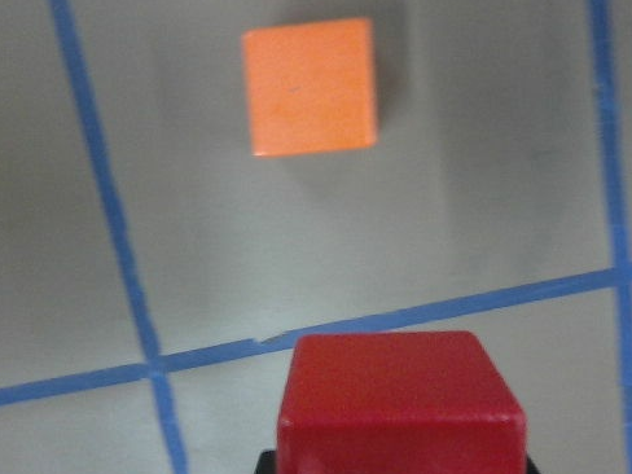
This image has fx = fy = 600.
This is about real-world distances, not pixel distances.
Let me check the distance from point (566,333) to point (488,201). approximately 8.1 centimeters
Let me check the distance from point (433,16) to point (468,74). approximately 3.1 centimeters
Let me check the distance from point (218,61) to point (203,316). approximately 12.5 centimeters
